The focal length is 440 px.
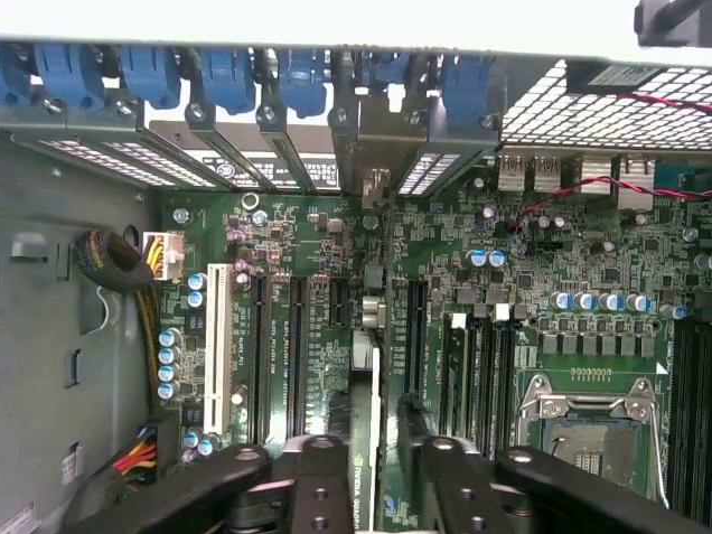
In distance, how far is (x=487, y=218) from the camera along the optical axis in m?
0.23

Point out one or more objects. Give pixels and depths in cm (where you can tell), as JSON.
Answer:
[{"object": "gpu", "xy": [366, 434]}, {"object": "green motherboard", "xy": [558, 256], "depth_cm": 23.4}, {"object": "bare square processor socket", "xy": [584, 430], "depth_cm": 23.2}]

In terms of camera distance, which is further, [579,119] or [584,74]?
[579,119]

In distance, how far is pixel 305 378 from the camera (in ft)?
0.76

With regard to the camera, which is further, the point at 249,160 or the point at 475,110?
the point at 249,160

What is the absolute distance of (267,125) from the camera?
4.95 inches

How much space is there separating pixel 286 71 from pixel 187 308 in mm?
156

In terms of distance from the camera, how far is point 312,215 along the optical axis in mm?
234

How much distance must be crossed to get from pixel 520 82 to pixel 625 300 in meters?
0.16

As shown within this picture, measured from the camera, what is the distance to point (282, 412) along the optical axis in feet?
0.76

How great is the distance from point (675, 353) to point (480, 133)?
7.58 inches

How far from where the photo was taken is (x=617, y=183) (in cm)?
20.4

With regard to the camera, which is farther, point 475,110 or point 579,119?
point 579,119

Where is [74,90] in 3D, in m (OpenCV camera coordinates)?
(-0.073, -0.046, 0.114)

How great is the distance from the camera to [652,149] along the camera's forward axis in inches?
7.84

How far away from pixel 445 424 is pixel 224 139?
179mm

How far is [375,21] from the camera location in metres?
0.08

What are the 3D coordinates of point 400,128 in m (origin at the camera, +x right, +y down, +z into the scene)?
(0.012, -0.039, 0.125)
